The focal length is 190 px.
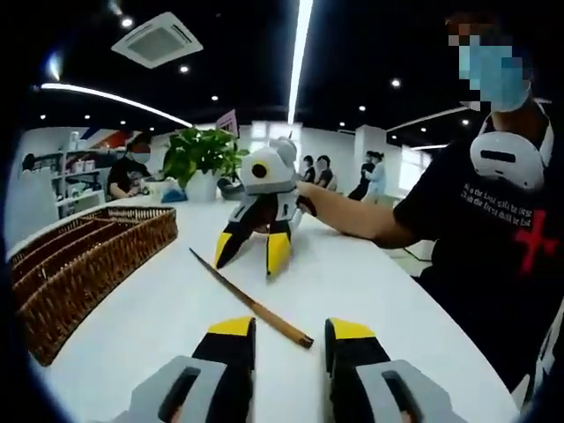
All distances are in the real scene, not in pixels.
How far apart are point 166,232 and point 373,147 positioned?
4.842 m

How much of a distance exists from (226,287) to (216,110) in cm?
526.4

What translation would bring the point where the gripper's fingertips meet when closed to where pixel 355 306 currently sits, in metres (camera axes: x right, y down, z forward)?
(0.065, 0.026, 0.041)

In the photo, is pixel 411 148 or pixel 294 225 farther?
pixel 411 148

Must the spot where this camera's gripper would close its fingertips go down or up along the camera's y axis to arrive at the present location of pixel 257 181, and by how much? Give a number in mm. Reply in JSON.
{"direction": "up", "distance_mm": 120}

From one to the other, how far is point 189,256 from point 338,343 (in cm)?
23.3

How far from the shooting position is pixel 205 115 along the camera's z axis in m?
3.986

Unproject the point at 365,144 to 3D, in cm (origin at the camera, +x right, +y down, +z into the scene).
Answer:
(180.7, -211.3, 403.7)

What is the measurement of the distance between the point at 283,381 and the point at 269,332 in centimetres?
4.6

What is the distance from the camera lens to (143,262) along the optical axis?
0.191m

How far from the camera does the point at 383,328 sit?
13.3 centimetres

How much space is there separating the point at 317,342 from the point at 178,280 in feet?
0.526

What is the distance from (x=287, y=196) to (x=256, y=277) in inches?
4.96

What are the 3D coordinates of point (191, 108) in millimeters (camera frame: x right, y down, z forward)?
(-2653, -3159, 3598)

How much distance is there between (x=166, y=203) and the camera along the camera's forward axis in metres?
0.625

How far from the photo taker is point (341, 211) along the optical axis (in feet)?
1.176

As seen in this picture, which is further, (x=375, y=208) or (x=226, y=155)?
(x=226, y=155)

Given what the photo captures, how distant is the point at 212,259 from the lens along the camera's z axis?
9.27 inches

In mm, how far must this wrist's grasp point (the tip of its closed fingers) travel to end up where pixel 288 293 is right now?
60

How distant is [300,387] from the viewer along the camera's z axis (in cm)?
8.4

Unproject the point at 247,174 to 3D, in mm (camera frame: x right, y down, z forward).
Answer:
(-67, -79, 260)

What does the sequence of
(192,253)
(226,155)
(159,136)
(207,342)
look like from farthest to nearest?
(159,136)
(226,155)
(192,253)
(207,342)

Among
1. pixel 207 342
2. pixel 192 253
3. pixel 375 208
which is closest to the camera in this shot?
pixel 207 342

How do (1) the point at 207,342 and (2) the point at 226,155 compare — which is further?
(2) the point at 226,155

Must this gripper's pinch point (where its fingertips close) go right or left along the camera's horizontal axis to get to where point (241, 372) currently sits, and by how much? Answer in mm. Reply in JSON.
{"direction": "left", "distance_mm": 18}

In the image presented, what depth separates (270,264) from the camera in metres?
0.201

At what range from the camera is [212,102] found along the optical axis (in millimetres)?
3473
